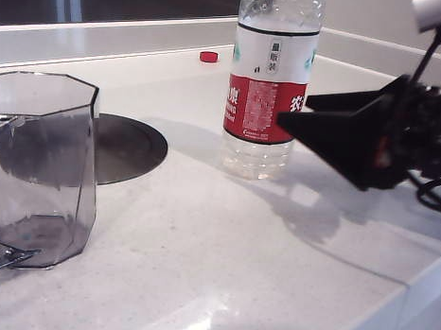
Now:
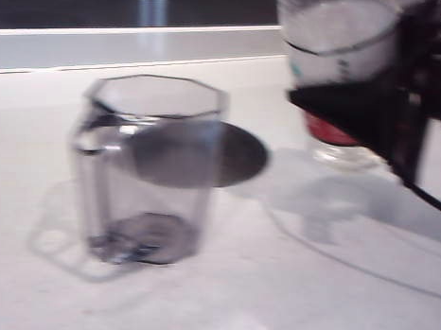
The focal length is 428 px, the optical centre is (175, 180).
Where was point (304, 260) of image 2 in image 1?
[191, 247]
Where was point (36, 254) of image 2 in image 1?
out of view
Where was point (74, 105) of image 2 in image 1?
out of view
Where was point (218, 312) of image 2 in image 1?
[100, 309]
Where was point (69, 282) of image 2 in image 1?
out of view
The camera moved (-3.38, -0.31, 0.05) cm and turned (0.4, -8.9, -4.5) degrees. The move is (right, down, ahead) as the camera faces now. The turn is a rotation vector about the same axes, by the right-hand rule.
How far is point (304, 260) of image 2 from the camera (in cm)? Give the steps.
Match in image 1: (191, 247)
Lens distortion: small
With the camera's turn undone = (191, 247) rotated by (-0.4, 8.9, 4.5) degrees = (253, 255)
Disparity in x = 253 − 304 = -51 px
Pixels from centre = 253 − 175 = 78 px
Depth = (focal length × move right − pixels from centre × move ahead) ÷ disparity = (428 × (-3.38) − 78 × 0.05) ÷ (-51) = (-1446.64 − 3.9) ÷ (-51) = -1450.54 ÷ (-51) = 28.4 cm
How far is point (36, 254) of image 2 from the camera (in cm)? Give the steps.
Match in image 1: out of view, so can't triangulate
Depth ≈ 27.6 cm
